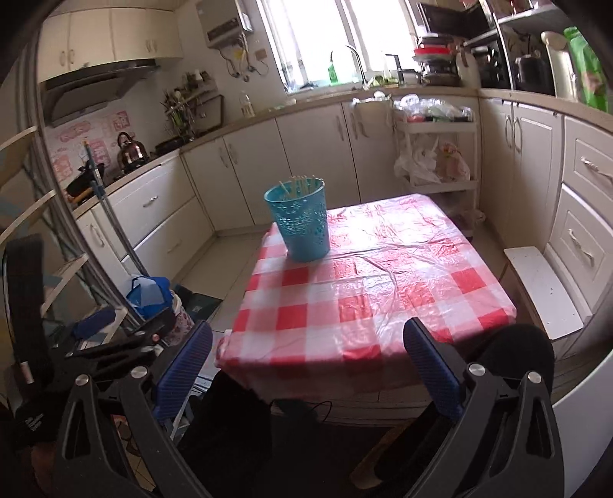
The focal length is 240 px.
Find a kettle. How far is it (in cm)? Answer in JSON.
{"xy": [133, 156], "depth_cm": 122.4}
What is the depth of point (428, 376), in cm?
8.4
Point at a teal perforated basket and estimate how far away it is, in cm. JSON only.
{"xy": [301, 218], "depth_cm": 47.4}
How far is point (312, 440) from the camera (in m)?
0.551
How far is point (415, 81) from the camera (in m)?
1.055
